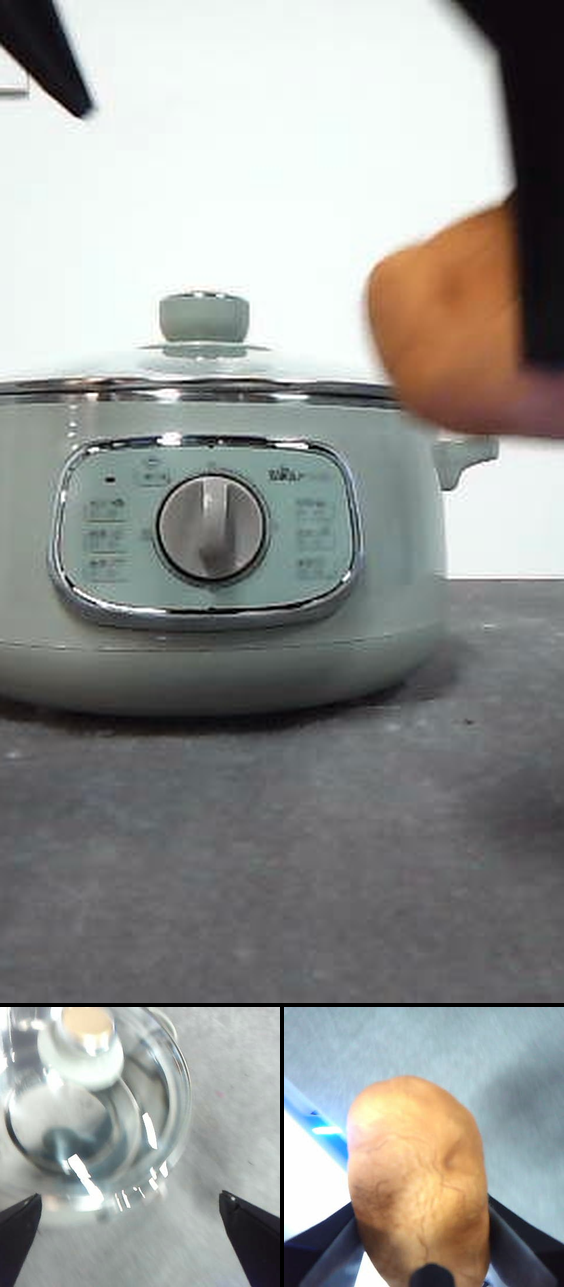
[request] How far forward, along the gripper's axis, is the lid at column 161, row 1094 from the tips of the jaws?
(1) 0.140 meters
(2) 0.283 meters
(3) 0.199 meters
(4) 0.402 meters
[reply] (3) 0.199 meters
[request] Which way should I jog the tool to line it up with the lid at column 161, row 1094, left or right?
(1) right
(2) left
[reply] (1) right
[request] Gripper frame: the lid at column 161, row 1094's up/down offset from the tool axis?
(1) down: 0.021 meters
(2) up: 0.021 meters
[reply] (2) up: 0.021 meters
